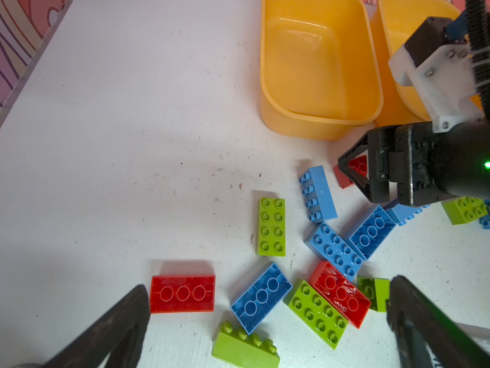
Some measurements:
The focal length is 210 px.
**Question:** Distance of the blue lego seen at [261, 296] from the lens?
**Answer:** I'd estimate 23.2 cm.

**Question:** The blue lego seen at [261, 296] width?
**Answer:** roughly 3.3 cm

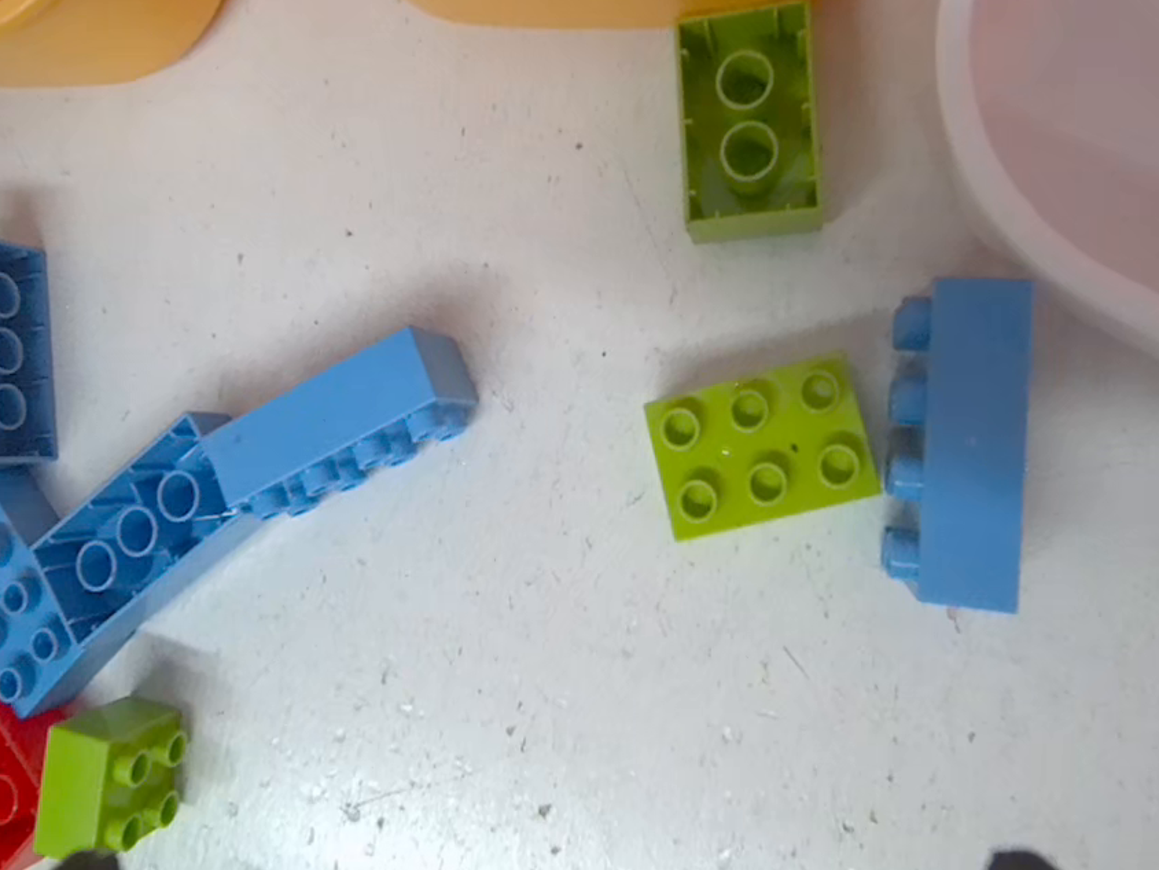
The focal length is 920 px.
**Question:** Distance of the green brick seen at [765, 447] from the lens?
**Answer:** I'd estimate 21.3 cm.

